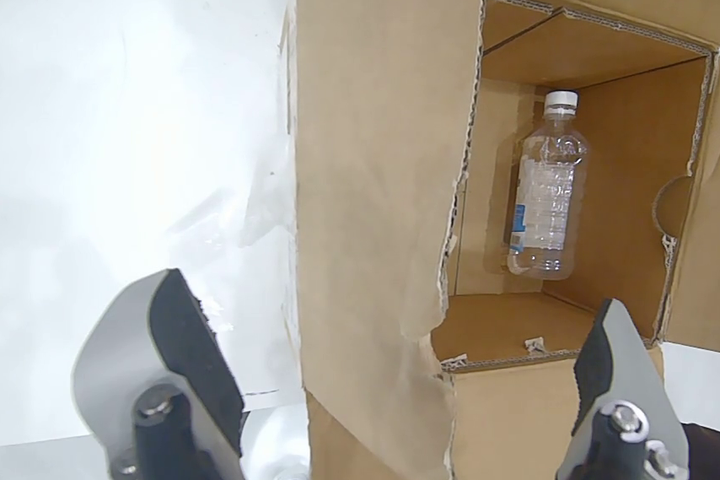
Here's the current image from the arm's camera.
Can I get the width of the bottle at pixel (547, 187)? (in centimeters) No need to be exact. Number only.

7

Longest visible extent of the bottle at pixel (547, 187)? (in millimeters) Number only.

188

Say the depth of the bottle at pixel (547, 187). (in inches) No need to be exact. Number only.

15

